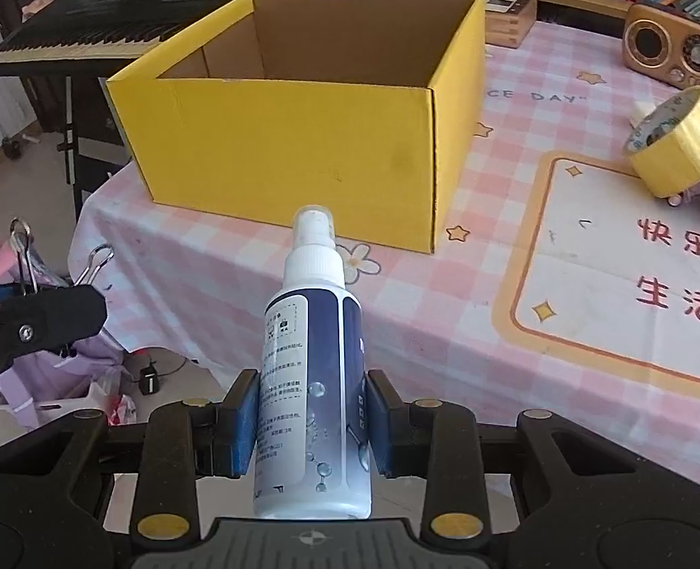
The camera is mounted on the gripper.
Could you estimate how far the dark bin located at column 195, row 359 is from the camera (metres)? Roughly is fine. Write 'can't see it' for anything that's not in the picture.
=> can't see it
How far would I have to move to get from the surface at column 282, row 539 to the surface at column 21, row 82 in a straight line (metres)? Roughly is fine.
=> 2.79 m
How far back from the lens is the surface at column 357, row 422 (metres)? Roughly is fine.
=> 0.12 m
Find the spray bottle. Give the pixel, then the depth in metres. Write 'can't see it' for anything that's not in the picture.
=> column 311, row 387, 0.12 m
